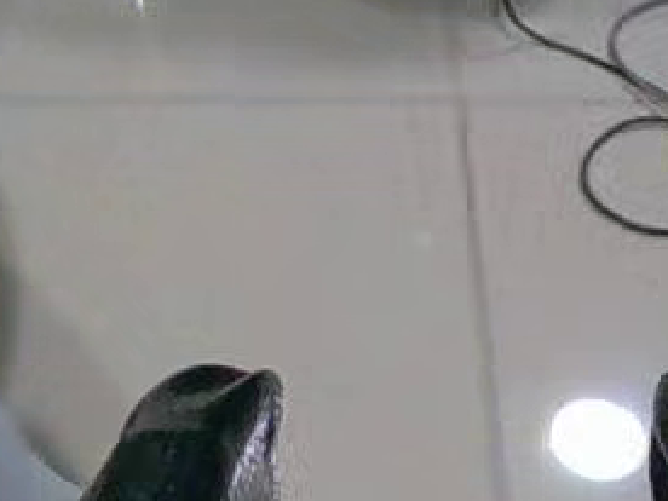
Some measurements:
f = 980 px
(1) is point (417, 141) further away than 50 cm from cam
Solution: yes
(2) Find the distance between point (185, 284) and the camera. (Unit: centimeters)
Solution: 96.8 cm
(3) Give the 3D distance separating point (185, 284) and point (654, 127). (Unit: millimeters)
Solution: 535 mm
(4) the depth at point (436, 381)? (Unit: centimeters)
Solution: 90.8 cm
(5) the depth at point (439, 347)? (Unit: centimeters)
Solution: 92.7 cm
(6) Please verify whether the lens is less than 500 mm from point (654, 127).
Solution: no
